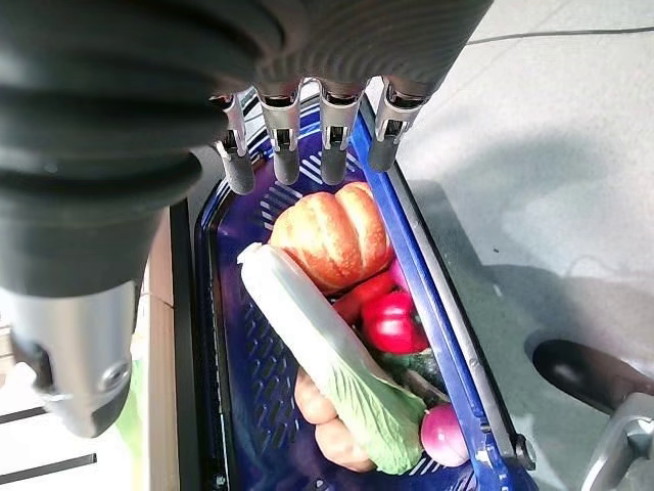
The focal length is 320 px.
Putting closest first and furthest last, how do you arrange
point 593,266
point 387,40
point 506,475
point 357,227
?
point 387,40, point 506,475, point 357,227, point 593,266

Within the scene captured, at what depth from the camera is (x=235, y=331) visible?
1.491 feet

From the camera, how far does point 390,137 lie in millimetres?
144

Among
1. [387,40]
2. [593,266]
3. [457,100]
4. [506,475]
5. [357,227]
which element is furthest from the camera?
[457,100]

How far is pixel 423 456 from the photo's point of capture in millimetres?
393

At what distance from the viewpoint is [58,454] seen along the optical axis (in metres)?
0.433

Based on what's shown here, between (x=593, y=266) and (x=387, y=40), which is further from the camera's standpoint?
(x=593, y=266)

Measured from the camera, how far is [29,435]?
446 millimetres

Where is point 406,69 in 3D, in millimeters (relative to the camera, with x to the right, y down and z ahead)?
(25, -49, 84)

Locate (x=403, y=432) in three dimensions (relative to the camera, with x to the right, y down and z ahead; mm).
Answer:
(112, 204, 389)

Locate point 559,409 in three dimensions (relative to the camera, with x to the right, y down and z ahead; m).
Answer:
(0.370, 0.220, 0.482)

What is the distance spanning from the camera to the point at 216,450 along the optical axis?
0.361 m

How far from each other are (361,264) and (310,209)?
0.098m

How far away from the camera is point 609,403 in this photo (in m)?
0.423

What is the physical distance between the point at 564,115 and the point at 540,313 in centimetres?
33.2

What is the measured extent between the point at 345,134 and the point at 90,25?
0.115 m

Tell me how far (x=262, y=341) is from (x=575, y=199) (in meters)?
0.539

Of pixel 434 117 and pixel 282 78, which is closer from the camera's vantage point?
pixel 282 78

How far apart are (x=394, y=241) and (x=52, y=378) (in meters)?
0.263

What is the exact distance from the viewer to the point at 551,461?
1.585 ft

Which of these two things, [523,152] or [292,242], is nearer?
[292,242]

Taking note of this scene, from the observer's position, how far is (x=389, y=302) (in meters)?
0.418

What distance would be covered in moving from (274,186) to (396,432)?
0.375 meters
